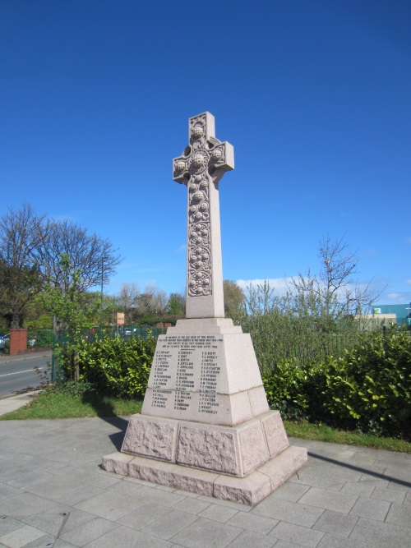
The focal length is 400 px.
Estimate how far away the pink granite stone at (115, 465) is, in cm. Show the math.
Edges: (102, 458), (129, 465)
Actual size ≈ 34.6 cm
Apparent size = √((129 - 102)² + (465 - 458)²) = 28 px
Depth = focal length × actual size / apparent size = 400 × 34.6 / 28 = 494.3 cm
